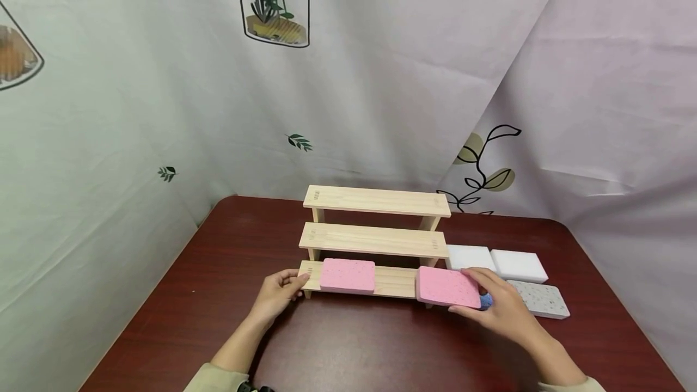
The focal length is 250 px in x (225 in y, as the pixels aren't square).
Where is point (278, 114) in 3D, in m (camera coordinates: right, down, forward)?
(-0.161, -0.194, 0.536)

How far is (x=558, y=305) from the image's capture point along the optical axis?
1.646 ft

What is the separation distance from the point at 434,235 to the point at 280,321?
363 millimetres

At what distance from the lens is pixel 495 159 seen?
572mm

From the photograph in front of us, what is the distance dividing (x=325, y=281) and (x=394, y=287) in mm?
135

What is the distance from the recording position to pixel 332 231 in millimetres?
527

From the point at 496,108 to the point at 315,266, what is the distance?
0.512 m

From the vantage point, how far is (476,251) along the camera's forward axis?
0.599 meters

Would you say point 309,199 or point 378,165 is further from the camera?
point 378,165

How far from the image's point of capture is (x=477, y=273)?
1.454 ft

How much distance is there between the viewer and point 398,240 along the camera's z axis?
51.3 centimetres

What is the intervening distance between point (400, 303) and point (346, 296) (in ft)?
0.375

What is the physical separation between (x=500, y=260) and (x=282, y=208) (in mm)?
587

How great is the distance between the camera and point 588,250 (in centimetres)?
62.1

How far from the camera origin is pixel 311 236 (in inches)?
20.34

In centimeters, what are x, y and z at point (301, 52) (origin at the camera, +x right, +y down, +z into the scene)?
(-9.1, -27.9, 43.8)

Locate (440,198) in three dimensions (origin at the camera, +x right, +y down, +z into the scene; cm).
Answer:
(18.5, 0.5, 53.5)

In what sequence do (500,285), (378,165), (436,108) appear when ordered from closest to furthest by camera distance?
(500,285), (436,108), (378,165)

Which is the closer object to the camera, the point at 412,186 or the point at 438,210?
the point at 438,210

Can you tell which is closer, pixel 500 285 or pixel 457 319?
pixel 500 285

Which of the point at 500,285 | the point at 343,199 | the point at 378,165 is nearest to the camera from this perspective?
the point at 500,285

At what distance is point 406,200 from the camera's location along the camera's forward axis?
0.536 m

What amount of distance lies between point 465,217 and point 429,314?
33.0 cm
